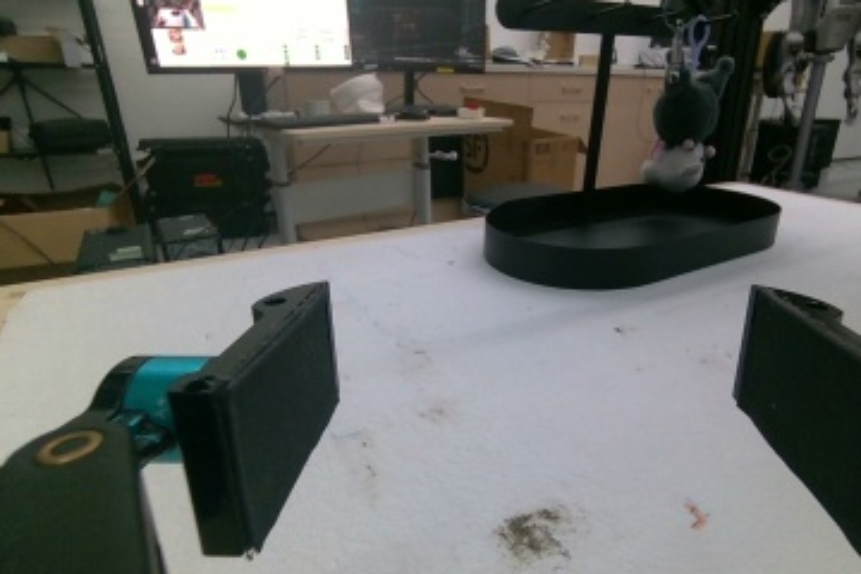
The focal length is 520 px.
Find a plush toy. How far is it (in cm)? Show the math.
Location: (687, 101)
Edges: (670, 191), (696, 76)
Size in the image = √((696 − 670)² + (191 − 76)²) = 118 px
True size ≈ 10.9 cm
Distance from the camera = focal length × true size / size in the image = 520 × 10.9 / 118 = 48.0 cm
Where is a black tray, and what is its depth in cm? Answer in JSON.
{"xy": [558, 249], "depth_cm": 35.5}
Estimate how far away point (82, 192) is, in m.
2.403
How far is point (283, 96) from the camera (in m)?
1.795
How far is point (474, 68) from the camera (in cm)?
200.2
